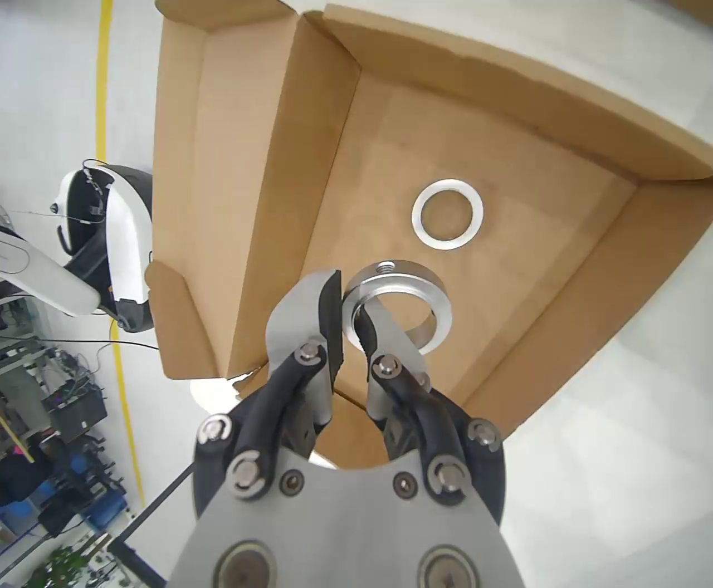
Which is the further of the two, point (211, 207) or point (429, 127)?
point (211, 207)

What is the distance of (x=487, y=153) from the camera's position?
0.18 metres

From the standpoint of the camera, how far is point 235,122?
0.21 metres

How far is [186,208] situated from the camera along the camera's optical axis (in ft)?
1.15

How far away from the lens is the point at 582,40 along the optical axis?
5.43 inches

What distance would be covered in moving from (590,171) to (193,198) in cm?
39.0

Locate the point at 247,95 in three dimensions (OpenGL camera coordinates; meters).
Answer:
(-0.075, 0.151, -0.191)

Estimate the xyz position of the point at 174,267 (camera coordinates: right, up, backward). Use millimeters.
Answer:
(-266, 46, -401)

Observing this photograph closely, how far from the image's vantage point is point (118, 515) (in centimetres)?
355.0

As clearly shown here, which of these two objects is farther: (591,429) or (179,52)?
(179,52)

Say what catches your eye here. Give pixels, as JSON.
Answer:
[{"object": "flat metal ring", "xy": [449, 212]}, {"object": "thick metal collar ring", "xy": [395, 300]}]

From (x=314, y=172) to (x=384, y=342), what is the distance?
0.550 feet

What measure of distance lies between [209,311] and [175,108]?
243 mm

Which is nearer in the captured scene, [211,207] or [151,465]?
[211,207]

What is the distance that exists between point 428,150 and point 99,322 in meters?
2.66

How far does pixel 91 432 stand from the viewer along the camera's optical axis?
313.6cm

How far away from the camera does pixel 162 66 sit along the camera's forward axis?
28.3 cm

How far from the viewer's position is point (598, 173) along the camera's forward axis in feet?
0.52
